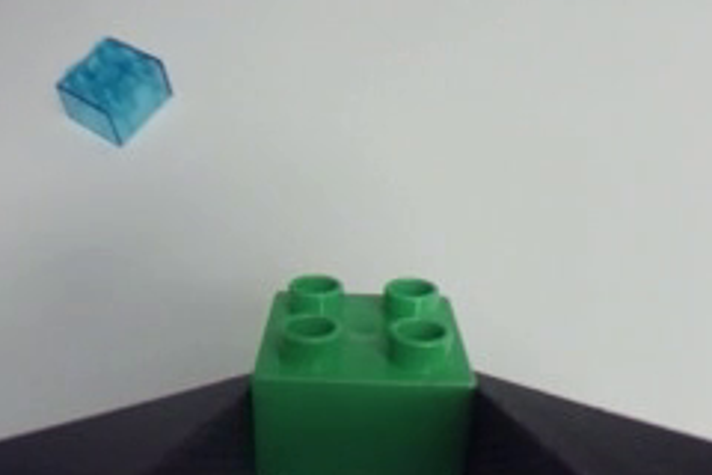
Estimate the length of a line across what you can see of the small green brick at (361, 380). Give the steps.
True span ~ 3.3 cm
Edges: (250, 380), (476, 380)
Apparent span = 476 - 250 = 226 px
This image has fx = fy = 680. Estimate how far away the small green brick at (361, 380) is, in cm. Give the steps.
Depth = focal length * true span / apparent span = 680 * 3.3 / 226 = 9.9 cm
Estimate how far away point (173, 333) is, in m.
0.202
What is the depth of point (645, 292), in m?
0.209
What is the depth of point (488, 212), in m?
0.227
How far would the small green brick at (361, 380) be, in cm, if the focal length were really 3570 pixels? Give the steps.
Depth = focal length * true span / apparent span = 3570 * 3.3 / 226 = 52.1 cm
